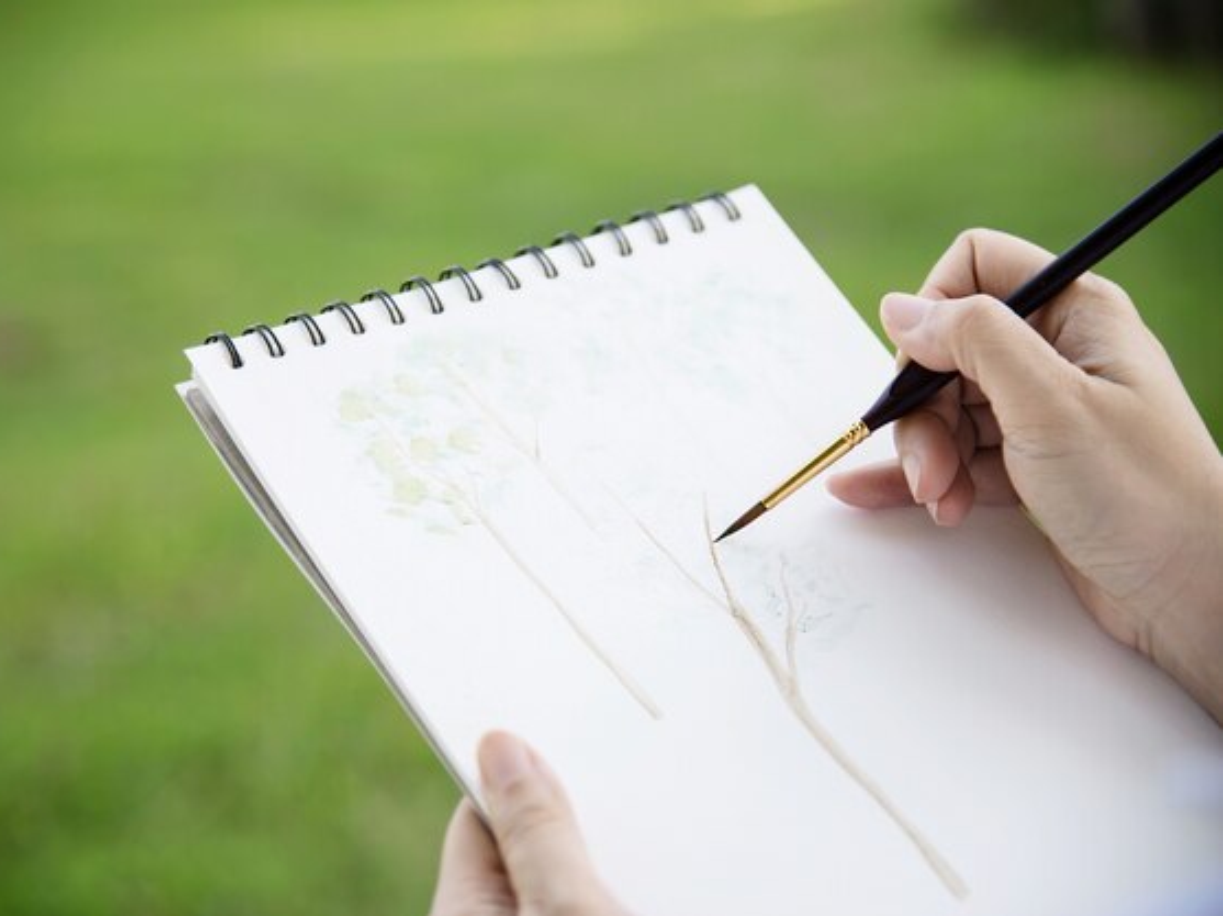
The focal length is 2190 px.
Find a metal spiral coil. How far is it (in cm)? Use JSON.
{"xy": [473, 280], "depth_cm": 81.1}
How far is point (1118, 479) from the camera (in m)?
0.722
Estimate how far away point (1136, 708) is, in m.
0.718
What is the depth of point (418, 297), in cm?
80.2
